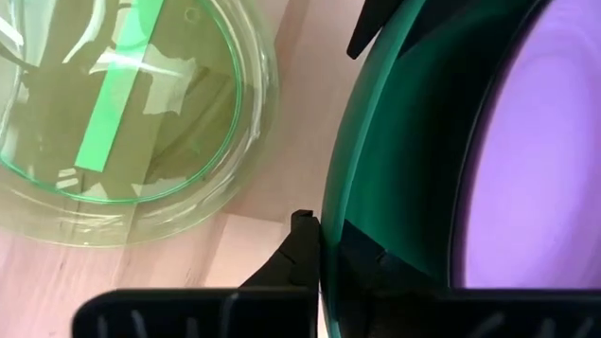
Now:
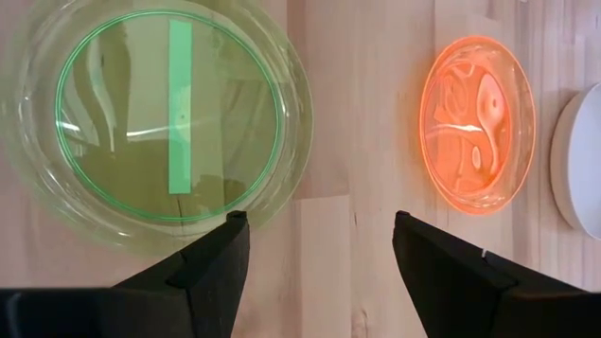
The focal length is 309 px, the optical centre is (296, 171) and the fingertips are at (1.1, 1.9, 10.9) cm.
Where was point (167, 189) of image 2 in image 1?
[74, 159]
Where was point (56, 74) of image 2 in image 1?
out of view
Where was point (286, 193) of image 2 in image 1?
[215, 203]
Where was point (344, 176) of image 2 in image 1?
[286, 205]
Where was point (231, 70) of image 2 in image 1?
[200, 50]
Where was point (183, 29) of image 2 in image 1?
out of view
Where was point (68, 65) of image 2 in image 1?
out of view
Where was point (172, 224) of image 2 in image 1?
[66, 200]
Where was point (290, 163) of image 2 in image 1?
[228, 176]
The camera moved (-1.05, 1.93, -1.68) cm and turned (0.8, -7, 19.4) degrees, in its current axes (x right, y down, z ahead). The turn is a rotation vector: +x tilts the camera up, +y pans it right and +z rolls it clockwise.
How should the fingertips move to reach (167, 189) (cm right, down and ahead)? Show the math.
Match in image 1: (74, 159)
Lens distortion: small
Without the rotation = (74, 159) rotated by (-0.8, 7, -19.4) degrees = (135, 227)
Disparity in y = 227 - 189 = 38 px
Pixels from centre = 227 - 171 = 56 px
Depth = (focal length * move down - pixels from centre * move ahead) / disparity = (309 * 1.93 - 56 * (-1.68)) / 38 = (596.37 - (-94.08)) / 38 = 690.45 / 38 = 18.2 cm
Right of the camera = (x - centre x) * depth / focal length = (167 - 296) * 18.2 / 309 = -7.6 cm
Down from the camera = (y - centre y) * depth / focal length = (189 - 171) * 18.2 / 309 = 1.1 cm
Offset = (right, down, depth) - fingertips = (-7.6, 1.1, 18.2) - (1.1, 1.9, 10.9) = (-8.7, -0.8, 7.3) cm
Is that point where the fingertips would close? no
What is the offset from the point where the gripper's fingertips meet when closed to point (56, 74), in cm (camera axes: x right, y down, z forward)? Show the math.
Match in image 1: out of view, so can't triangulate
Depth by eye: about 15.4 cm
Right of the camera: about -12.1 cm
Down from the camera: about -4.9 cm
Offset = (right, down, depth) - fingertips = (-12.1, -4.9, 15.4) - (1.1, 1.9, 10.9) = (-13.2, -6.8, 4.5) cm
Is that point where the fingertips would close? no
